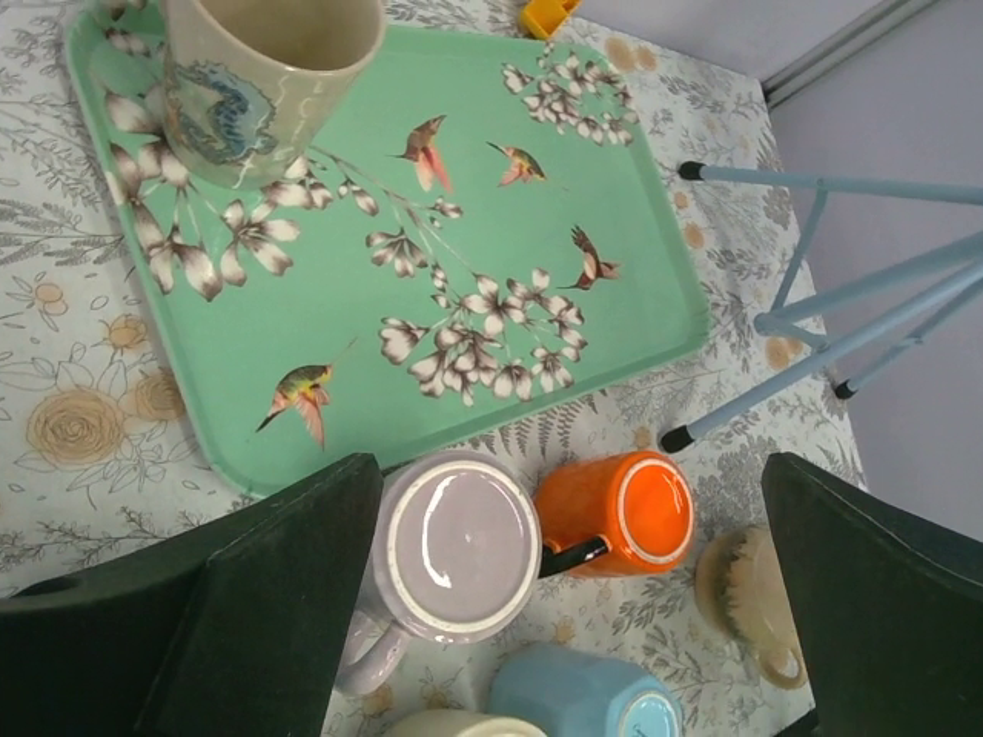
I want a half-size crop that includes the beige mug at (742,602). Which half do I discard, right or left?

left

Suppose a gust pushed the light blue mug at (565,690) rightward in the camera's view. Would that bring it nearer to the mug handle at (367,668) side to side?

no

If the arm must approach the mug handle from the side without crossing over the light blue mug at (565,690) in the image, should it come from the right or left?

left

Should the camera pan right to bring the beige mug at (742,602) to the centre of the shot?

yes

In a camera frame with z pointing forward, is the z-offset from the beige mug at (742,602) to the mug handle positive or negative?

negative

